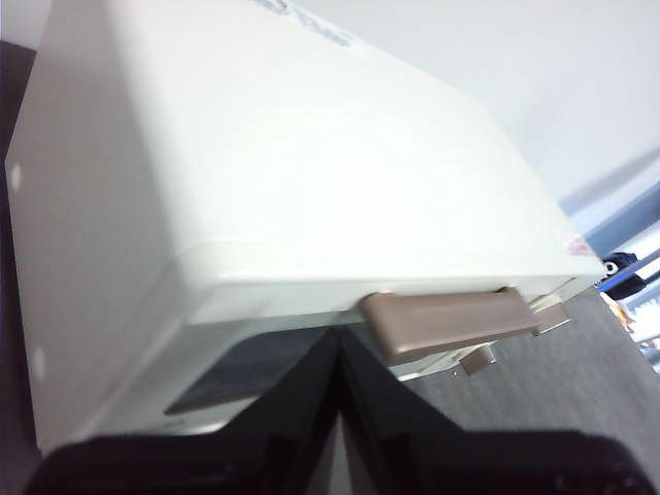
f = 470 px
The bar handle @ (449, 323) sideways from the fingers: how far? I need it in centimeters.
4.9 centimeters right
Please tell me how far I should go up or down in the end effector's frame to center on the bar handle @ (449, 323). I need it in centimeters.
3.5 centimeters down
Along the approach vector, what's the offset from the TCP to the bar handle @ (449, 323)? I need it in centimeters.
8.1 centimeters
